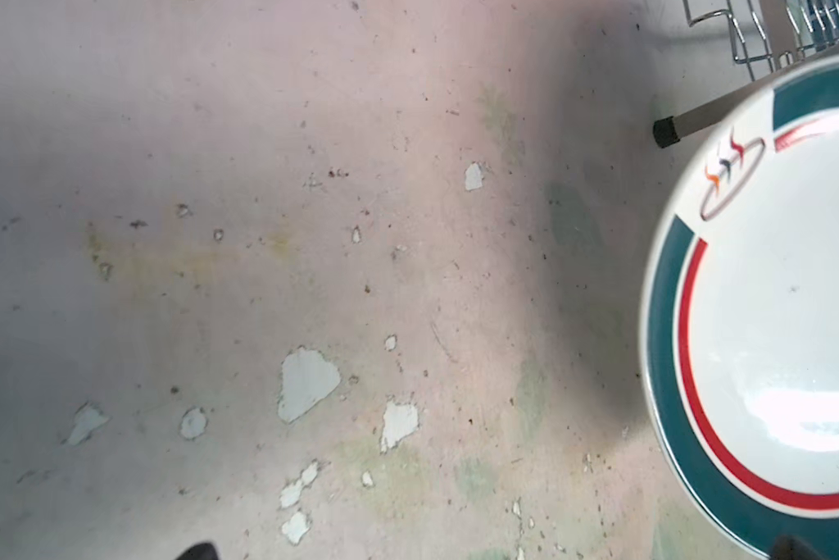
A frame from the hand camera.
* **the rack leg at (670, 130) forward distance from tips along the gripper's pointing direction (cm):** 24.7
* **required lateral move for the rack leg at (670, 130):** right
